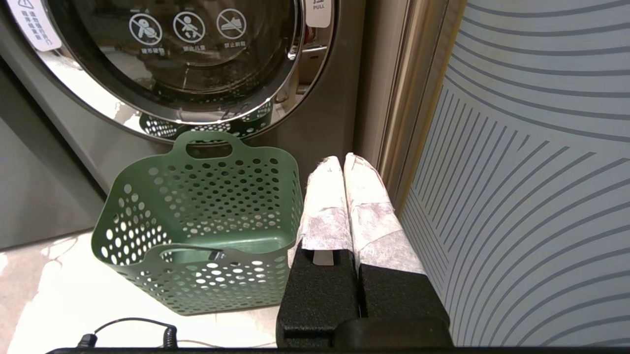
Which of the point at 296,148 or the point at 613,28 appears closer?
the point at 613,28

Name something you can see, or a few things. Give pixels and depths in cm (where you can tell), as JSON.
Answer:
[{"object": "black cable", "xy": [135, 320]}, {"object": "basket", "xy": [206, 196], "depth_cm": 78.8}, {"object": "ribbed sliding panel", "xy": [531, 172], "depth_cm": 24.4}]

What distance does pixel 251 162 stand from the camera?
0.73 m

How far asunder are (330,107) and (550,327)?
1.968 feet

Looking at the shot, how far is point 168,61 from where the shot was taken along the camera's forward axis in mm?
593

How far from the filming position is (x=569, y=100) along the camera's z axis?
0.20 meters

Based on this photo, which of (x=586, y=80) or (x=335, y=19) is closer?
(x=586, y=80)

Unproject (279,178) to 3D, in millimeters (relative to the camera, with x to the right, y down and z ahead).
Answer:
(-88, 0, 765)

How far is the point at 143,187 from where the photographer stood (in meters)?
0.71

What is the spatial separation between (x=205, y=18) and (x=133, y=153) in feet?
1.18

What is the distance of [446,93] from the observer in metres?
0.34

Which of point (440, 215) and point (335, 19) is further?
point (335, 19)

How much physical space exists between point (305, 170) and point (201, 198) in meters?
0.28

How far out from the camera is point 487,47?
265mm

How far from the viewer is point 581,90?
0.634ft

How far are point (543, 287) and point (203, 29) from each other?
61.0 centimetres

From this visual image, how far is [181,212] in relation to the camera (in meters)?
0.81

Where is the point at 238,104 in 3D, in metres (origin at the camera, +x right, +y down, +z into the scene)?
(-0.167, -0.159, 0.684)
